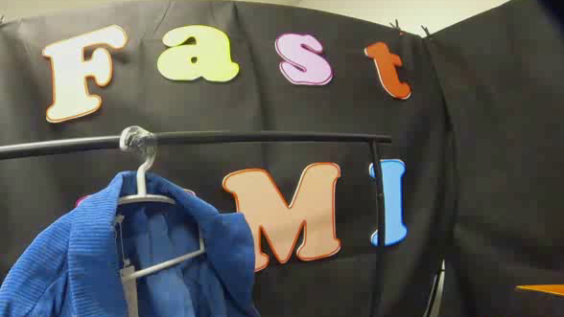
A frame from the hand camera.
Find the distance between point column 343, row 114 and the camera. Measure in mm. 978 millimeters.
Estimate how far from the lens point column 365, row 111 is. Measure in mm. 1004 millimeters.
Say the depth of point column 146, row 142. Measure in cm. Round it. 32 centimeters.
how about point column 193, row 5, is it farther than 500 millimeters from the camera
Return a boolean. True
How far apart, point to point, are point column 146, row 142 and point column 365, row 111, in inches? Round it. 33 inches.
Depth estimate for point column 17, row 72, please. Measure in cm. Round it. 61 centimeters.
